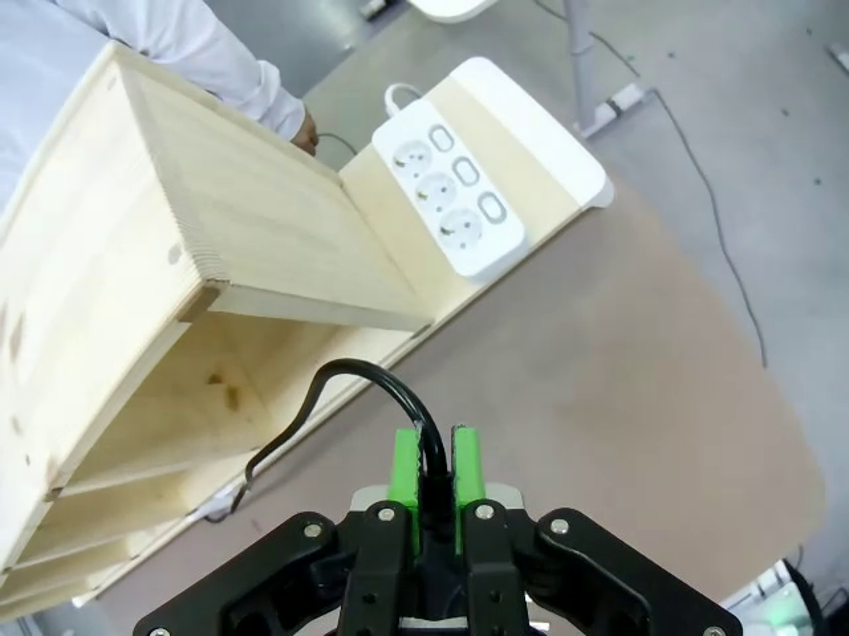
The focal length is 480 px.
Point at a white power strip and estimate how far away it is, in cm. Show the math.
Location: (470, 219)
Endpoints: (419, 214), (482, 168)
Span in the image = sqrt((482 - 419)^2 + (214 - 168)^2) = 78 px
Real span ≈ 6.8 cm
Distance from the camera = focal length * real span / span in the image = 480 * 6.8 / 78 = 41.8 cm
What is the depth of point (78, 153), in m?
0.21
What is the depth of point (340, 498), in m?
0.52
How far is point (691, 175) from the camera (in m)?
1.26
